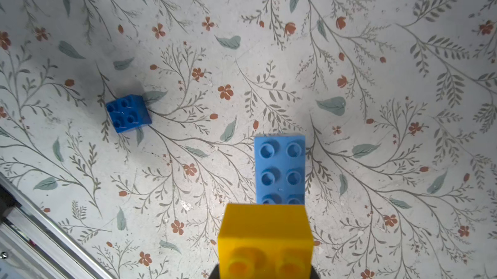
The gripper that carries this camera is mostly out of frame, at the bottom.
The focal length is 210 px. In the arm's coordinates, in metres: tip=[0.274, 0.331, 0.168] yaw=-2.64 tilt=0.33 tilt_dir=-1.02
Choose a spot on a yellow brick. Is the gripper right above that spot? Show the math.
Yellow brick: pixel (265, 239)
Going straight down, the gripper lands at: (267, 276)
Error right in the image: about -0.001 m
Error up in the image: about 0.028 m
Image right, in the arm's axes = (cos(yaw), sin(yaw)) = (cos(-2.64), sin(-2.64)) = (-0.877, -0.481)
Image up, in the arm's axes = (-sin(yaw), cos(yaw)) = (0.481, -0.877)
Move = error right * image right + error up * image up = -0.001 * (-0.877, -0.481) + 0.028 * (0.481, -0.877) = (0.014, -0.024) m
Target = tip + move = (0.274, 0.331) + (0.014, -0.024) = (0.288, 0.307) m
Distance to move = sqrt(0.014^2 + (-0.024)^2) = 0.028 m
Lined up (within 0.02 m)? 0.028 >= 0.02, so no
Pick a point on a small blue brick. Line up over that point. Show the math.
Small blue brick: pixel (279, 151)
Going straight down, the gripper lands at: (267, 276)
Error right in the image: about 0.007 m
Error up in the image: about 0.050 m
Image right, in the arm's axes = (cos(yaw), sin(yaw)) = (cos(-2.64), sin(-2.64)) = (-0.877, -0.481)
Image up, in the arm's axes = (-sin(yaw), cos(yaw)) = (0.481, -0.877)
Move = error right * image right + error up * image up = 0.007 * (-0.877, -0.481) + 0.050 * (0.481, -0.877) = (0.018, -0.047) m
Target = tip + move = (0.274, 0.331) + (0.018, -0.047) = (0.292, 0.284) m
Distance to move = sqrt(0.018^2 + (-0.047)^2) = 0.050 m
Lined up before moving (within 0.02 m)? 0.050 >= 0.02, so no
